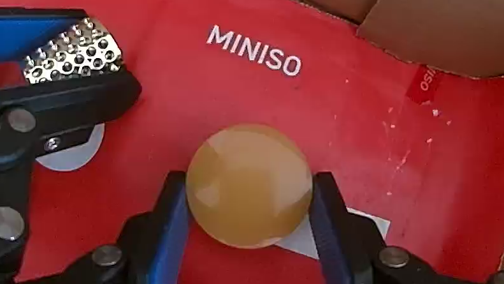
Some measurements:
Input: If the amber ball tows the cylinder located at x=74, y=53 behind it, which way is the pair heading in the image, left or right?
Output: right
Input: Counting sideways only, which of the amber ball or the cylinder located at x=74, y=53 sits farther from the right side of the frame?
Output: the cylinder
